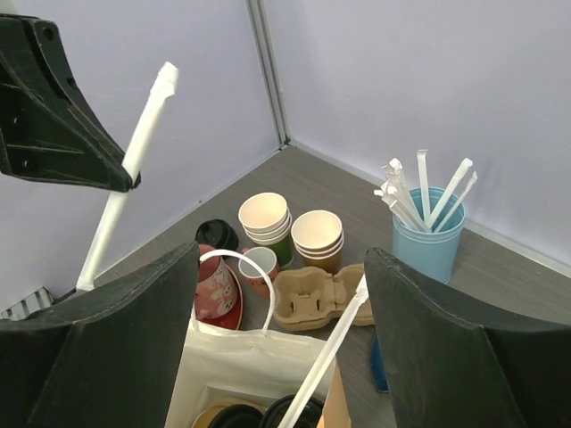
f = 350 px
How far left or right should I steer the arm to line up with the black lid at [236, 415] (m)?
Left: 0.057 metres
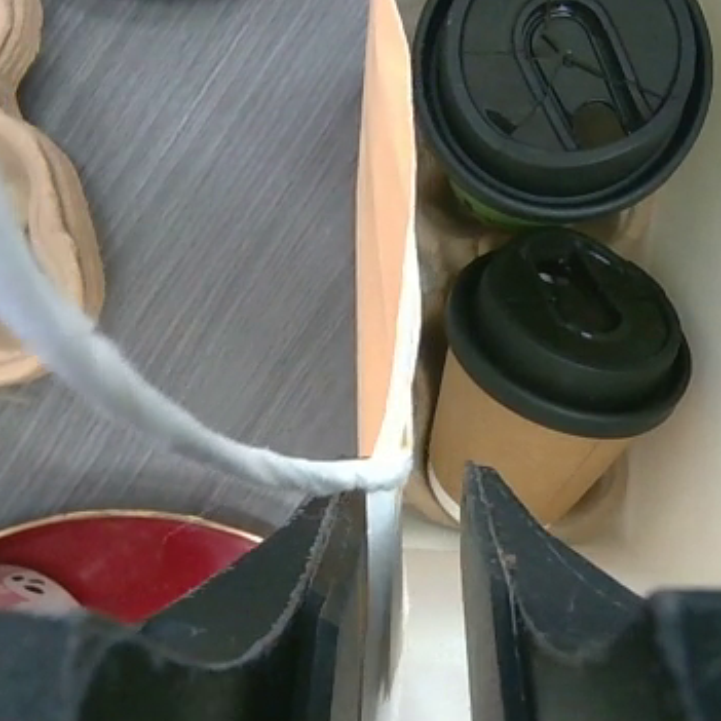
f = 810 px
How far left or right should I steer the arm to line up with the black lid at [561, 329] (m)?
Right: 0.046 metres
